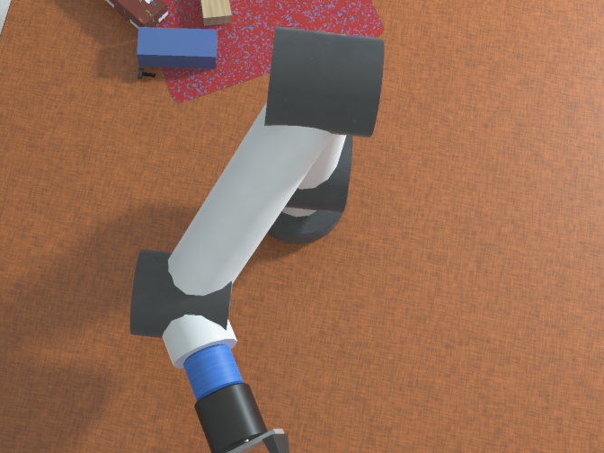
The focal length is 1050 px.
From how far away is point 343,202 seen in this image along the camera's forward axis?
1.224 m

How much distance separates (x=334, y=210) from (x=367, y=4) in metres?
0.358

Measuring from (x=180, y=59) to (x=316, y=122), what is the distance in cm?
42.5

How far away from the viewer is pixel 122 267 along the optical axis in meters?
1.313

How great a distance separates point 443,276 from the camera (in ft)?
4.404

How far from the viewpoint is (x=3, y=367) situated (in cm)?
126.5

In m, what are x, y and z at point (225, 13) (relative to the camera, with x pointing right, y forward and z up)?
(-0.103, 1.402, 0.286)

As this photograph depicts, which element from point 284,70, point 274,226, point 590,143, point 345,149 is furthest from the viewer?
point 590,143

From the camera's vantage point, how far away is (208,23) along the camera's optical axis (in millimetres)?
1414

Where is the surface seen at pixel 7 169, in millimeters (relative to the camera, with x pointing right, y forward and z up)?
(-378, 1338, 73)

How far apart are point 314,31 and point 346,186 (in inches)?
9.64

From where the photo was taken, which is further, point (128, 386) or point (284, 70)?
point (128, 386)

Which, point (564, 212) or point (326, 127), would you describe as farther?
point (564, 212)

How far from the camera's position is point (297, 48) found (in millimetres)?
984

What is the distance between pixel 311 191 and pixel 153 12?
1.176 ft

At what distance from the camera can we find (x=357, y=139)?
4.553 ft

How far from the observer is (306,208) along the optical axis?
1.254 m
